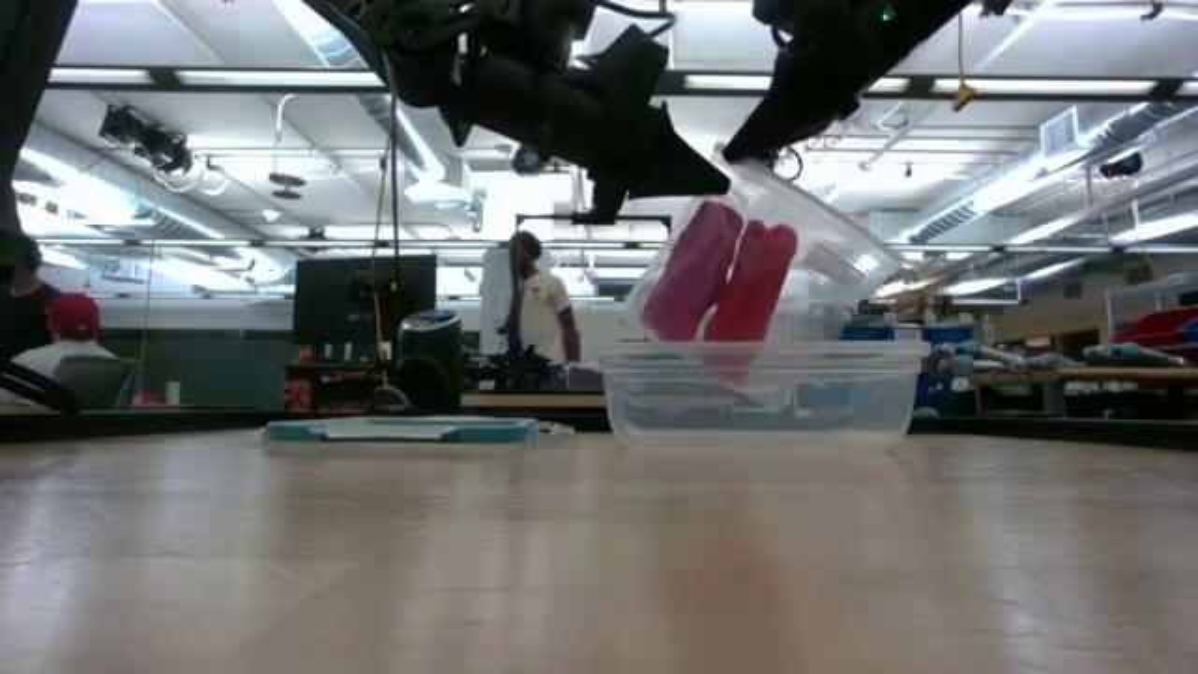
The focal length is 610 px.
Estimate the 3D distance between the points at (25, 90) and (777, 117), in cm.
51.3
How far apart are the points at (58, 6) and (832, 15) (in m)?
0.51
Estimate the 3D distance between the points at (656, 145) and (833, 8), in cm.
14.6
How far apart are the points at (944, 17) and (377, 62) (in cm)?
40.6
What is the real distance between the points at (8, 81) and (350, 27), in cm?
21.5
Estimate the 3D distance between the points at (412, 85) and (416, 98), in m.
0.02
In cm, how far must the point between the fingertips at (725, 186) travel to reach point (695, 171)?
2.9
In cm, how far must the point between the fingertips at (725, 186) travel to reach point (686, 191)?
3.1
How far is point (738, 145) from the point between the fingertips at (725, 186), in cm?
3.2
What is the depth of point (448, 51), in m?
0.44
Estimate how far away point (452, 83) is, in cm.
47.2
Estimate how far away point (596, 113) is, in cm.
44.4
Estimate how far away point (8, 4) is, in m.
0.39
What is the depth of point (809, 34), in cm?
36.6
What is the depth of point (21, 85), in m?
0.40
